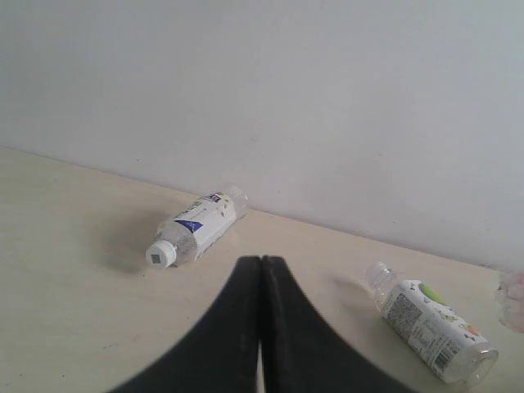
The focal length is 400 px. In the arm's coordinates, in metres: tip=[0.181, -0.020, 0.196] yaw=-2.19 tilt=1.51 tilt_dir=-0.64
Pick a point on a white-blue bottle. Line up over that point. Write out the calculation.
White-blue bottle: at (197, 228)
Where the gripper would land: below the picture
Offset right in the picture ≈ -0.016 m
Offset up in the picture ≈ 0.320 m
Picture right, in the arm's axes = (cos(yaw), sin(yaw)) = (cos(-2.19), sin(-2.19)) = (-0.580, -0.814)
Picture up, in the arm's axes = (-sin(yaw), cos(yaw)) = (0.814, -0.580)
Move = offset right · picture right + offset up · picture up = -0.016 · (-0.580, -0.814) + 0.320 · (0.814, -0.580) = (0.270, -0.173) m
Target = tip + move = (0.181, -0.020) + (0.270, -0.173) = (0.451, -0.193) m
Distance to move = √(0.270² + (-0.173)²) = 0.321 m
Lined up to begin with (within 0.02 m)? 0.321 ≥ 0.02, so no
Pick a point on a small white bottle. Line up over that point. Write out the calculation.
Small white bottle: at (430, 328)
Where the gripper would land: below the picture
Offset right in the picture ≈ 0.282 m
Offset up in the picture ≈ 0.272 m
Picture right, in the arm's axes = (cos(yaw), sin(yaw)) = (cos(-2.19), sin(-2.19)) = (-0.580, -0.814)
Picture up, in the arm's axes = (-sin(yaw), cos(yaw)) = (0.814, -0.580)
Move = offset right · picture right + offset up · picture up = 0.282 · (-0.580, -0.814) + 0.272 · (0.814, -0.580) = (0.058, -0.387) m
Target = tip + move = (0.181, -0.020) + (0.058, -0.387) = (0.239, -0.407) m
Distance to move = √(0.058² + (-0.387)²) = 0.391 m
Lined up to begin with (within 0.02 m)? 0.391 ≥ 0.02, so no
